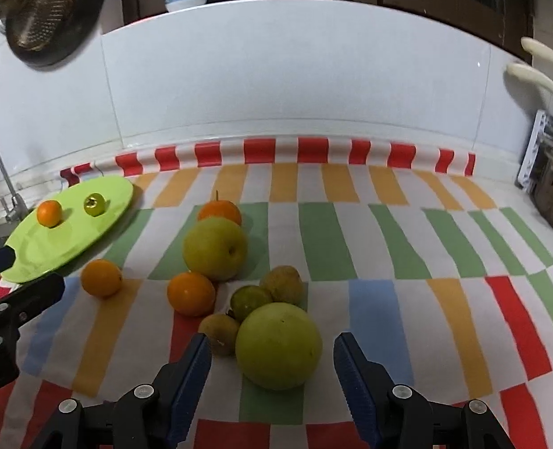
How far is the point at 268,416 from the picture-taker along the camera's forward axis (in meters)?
0.12

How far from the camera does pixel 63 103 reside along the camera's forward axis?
1.082 feet

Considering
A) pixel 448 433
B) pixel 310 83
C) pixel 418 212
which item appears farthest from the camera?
pixel 310 83

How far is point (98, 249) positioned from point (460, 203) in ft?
1.44

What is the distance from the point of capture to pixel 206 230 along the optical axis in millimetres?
192

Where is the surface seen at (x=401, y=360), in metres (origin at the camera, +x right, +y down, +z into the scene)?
(0.082, 0.085, 0.148)

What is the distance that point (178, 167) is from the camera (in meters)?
0.39

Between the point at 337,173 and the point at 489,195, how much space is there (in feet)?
0.76

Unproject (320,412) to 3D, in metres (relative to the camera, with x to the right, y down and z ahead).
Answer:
(0.025, 0.103, 0.125)

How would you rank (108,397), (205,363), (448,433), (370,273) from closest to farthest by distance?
(448,433) → (205,363) → (108,397) → (370,273)

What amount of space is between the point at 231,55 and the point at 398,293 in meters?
0.34

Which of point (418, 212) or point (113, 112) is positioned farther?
point (113, 112)

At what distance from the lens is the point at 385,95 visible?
345mm

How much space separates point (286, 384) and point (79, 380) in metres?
0.15

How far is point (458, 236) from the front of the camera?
25.0 cm

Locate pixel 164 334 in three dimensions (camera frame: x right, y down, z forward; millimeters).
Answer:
(-78, 75, 169)

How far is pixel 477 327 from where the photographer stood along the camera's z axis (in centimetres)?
16.1

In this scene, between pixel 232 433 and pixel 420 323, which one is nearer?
pixel 232 433

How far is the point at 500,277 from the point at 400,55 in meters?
0.31

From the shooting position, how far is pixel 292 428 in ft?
0.39

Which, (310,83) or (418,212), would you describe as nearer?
(418,212)

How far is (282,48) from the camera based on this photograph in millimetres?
313

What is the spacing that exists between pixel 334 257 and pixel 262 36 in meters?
0.30
